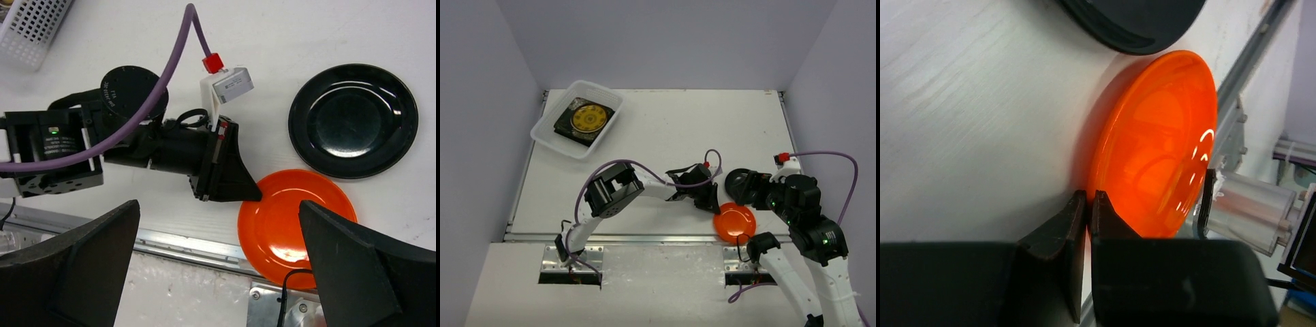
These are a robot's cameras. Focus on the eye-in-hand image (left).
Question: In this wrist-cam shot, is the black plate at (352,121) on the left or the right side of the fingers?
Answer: right

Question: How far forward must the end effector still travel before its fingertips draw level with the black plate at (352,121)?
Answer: ~18.7 cm

